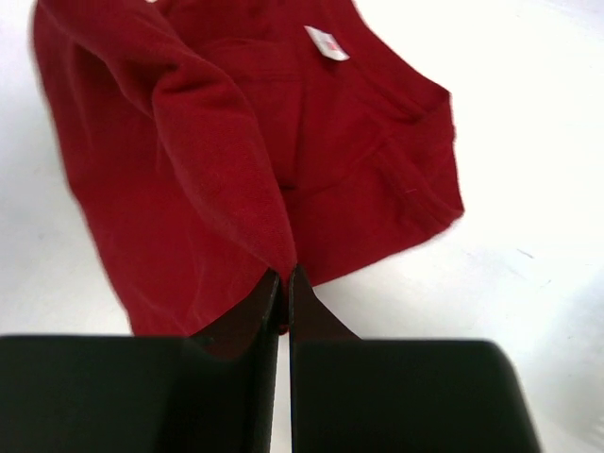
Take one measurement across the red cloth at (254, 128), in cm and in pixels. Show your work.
True span ≈ 27.6 cm
Opposite edges: (68, 179), (430, 81)
Span in the image = √((430 - 68)² + (179 - 81)²) = 375 px
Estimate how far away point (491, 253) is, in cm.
24.2
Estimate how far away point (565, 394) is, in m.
0.234
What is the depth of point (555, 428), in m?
0.235
